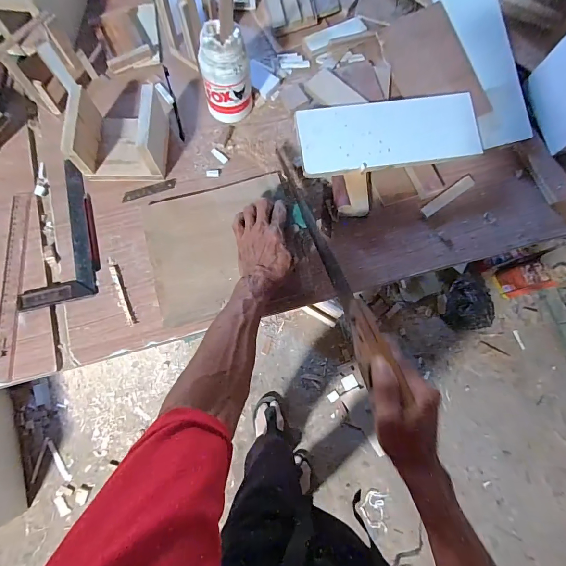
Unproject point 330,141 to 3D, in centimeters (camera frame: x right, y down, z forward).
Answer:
(7.6, -23.1, 56.5)

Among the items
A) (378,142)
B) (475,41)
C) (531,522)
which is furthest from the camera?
(531,522)

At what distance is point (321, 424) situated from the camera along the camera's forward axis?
119.5 cm

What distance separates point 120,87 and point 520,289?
57.27 inches

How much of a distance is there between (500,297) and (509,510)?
29.31 inches

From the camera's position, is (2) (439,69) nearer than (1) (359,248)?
No

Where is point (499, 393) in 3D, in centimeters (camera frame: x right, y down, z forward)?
(79.5, 40.9, 126.9)

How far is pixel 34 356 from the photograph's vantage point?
496 mm

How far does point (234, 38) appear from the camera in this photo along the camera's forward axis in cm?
49.7

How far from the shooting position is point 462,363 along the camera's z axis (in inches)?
50.64

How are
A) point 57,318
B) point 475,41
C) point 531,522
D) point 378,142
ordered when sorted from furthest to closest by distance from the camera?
point 531,522
point 475,41
point 378,142
point 57,318

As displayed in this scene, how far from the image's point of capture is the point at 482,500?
1.151 m

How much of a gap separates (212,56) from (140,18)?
0.308m

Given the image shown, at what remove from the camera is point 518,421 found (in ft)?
4.099

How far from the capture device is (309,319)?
4.217 ft

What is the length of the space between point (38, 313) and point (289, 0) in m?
0.725

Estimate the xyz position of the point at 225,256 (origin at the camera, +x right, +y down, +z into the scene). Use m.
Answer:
(-0.090, -0.041, 0.524)

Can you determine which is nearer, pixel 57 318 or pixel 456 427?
pixel 57 318

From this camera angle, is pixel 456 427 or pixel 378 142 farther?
pixel 456 427

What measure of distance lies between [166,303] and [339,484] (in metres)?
0.983

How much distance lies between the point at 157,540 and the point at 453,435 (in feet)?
4.240

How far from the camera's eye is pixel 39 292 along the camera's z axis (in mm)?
519

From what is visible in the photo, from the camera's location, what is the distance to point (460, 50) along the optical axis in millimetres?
640
